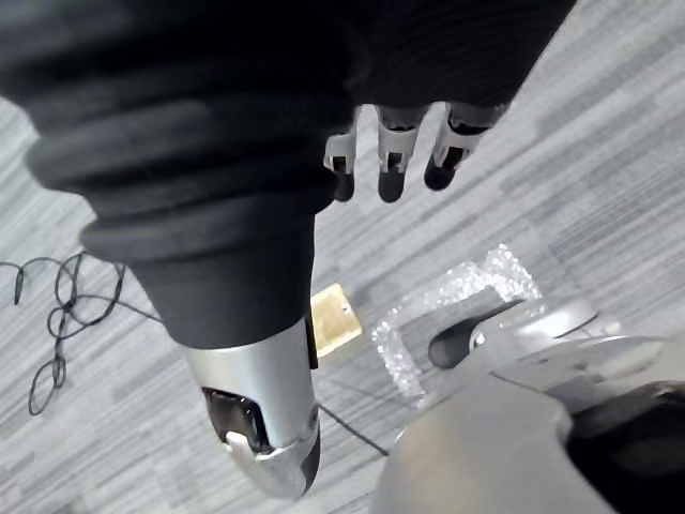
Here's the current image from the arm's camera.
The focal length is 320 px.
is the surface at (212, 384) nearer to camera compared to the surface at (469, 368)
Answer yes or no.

Yes.

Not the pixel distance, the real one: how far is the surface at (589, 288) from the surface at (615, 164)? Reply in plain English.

The real-world distance between the surface at (589, 288) and the surface at (615, 164) is approximately 210 millimeters.

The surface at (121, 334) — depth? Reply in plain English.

Seen from the camera, the surface at (121, 334) lies at a depth of 810 millimeters.

